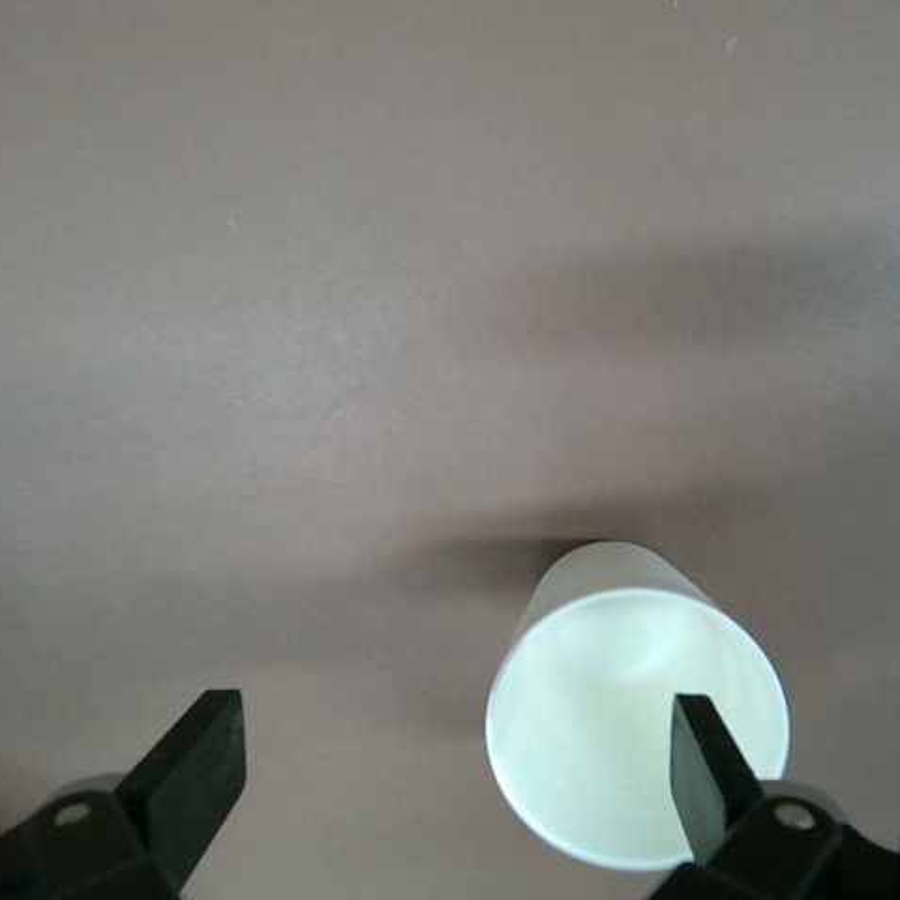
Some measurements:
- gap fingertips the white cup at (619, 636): 11.2 centimeters
